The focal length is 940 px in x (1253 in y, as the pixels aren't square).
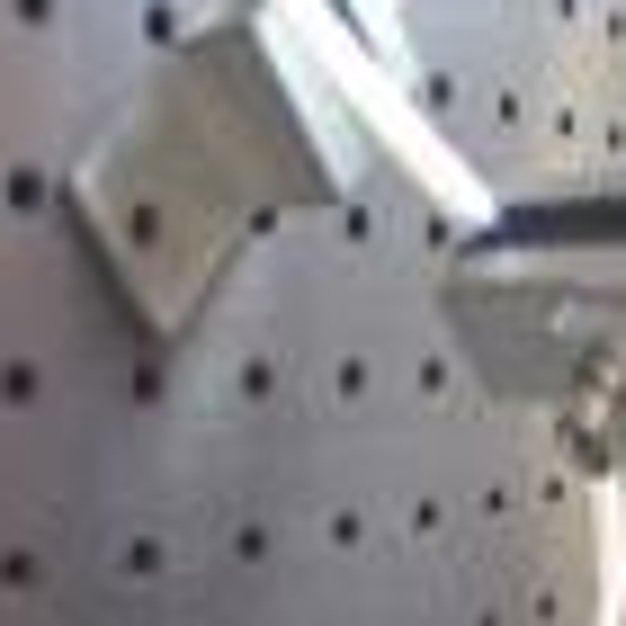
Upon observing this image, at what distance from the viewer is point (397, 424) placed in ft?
0.682

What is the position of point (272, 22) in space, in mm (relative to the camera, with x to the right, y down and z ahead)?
(-6, -35, 149)

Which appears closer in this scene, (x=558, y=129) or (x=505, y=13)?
(x=505, y=13)

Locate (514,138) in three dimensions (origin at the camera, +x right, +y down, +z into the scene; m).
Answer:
(0.050, -0.033, 0.231)

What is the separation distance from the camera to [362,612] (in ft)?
0.667

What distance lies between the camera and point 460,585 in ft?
0.732

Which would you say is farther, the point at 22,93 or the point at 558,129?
the point at 558,129

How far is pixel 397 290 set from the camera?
206 mm

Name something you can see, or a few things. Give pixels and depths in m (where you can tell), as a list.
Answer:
- cable [308, 22]
- grey angled fixture bracket [219, 129]: 0.171 m

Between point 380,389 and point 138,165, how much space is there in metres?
0.070

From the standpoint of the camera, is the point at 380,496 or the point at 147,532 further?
the point at 380,496

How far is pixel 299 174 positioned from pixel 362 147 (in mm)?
11

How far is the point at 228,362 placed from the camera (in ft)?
0.588

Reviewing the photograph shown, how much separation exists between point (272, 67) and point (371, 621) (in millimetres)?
100

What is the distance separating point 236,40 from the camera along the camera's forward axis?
15.2 cm

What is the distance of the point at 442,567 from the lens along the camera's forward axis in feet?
0.719

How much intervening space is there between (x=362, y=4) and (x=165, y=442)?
0.069 meters

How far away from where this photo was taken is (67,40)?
0.510 ft
